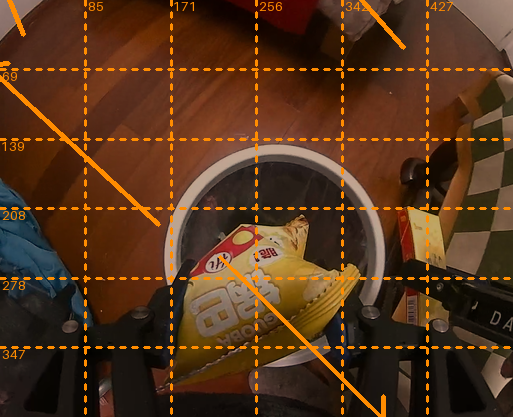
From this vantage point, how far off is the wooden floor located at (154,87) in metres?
approximately 0.571 m
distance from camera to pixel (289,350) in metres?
approximately 0.083 m
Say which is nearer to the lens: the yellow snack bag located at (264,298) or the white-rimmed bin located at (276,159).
the yellow snack bag
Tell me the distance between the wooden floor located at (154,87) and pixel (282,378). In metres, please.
approximately 0.758 m
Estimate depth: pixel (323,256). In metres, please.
approximately 0.382 m
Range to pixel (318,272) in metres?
approximately 0.087 m
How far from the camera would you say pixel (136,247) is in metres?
approximately 0.492 m
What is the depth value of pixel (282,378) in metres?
approximately 0.415 m
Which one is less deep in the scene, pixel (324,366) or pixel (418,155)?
pixel (324,366)
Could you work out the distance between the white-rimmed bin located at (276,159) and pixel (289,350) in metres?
approximately 0.226 m
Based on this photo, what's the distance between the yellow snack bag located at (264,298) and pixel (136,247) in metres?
approximately 0.490 m
